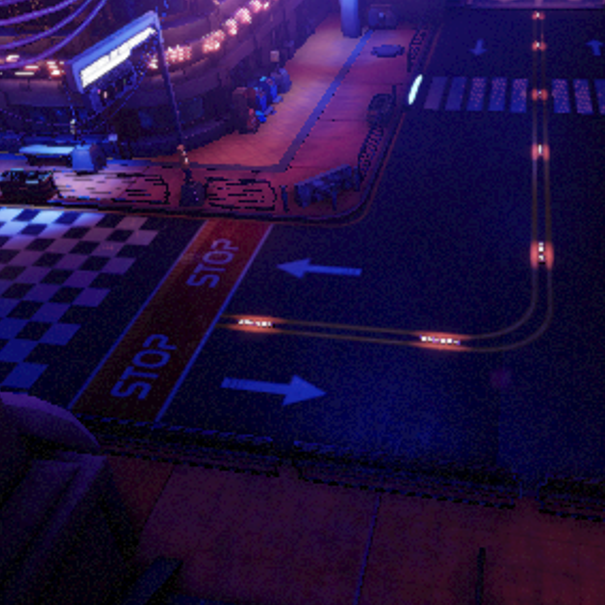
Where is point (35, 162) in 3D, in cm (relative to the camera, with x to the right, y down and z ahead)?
(-1178, -633, 3149)

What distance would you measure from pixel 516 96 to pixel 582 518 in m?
24.5

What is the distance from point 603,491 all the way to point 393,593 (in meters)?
5.35

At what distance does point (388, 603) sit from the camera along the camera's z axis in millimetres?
13513

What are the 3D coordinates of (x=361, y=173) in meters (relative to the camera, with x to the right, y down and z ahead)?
(2.45, -5.21, 26.98)

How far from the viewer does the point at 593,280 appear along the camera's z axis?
2090cm

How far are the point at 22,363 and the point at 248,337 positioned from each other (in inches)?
258

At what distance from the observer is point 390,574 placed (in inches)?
551

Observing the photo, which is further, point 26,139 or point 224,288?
point 26,139

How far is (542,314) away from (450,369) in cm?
371

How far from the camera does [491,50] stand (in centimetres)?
3899

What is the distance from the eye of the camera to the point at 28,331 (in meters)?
22.1

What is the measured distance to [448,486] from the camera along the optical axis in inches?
607

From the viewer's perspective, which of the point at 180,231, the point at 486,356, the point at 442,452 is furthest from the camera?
the point at 180,231

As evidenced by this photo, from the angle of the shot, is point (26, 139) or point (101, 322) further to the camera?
point (26, 139)

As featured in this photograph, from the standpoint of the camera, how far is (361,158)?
94.6 feet

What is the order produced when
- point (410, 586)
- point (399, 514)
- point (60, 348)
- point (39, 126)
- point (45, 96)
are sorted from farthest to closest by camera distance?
point (39, 126) → point (45, 96) → point (60, 348) → point (399, 514) → point (410, 586)

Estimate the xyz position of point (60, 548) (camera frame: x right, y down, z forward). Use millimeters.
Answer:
(-3643, 3745, 11129)

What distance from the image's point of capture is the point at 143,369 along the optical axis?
65.8 feet

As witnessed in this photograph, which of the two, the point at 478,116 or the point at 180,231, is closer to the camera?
the point at 180,231

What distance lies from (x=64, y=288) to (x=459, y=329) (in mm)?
13159

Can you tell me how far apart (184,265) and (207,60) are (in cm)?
1153

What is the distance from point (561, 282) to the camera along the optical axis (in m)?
21.0
